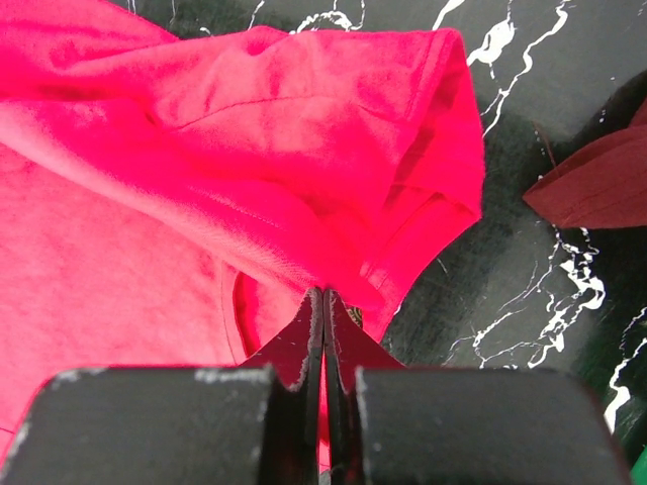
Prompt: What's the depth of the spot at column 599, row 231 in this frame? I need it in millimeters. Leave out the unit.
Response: 202

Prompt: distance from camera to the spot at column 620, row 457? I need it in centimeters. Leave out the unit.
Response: 3.0

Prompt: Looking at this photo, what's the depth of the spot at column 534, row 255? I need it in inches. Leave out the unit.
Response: 8.2

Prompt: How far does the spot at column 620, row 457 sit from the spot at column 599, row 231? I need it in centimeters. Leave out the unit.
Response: 20.9

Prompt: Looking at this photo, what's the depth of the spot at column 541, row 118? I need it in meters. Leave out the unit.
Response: 0.194

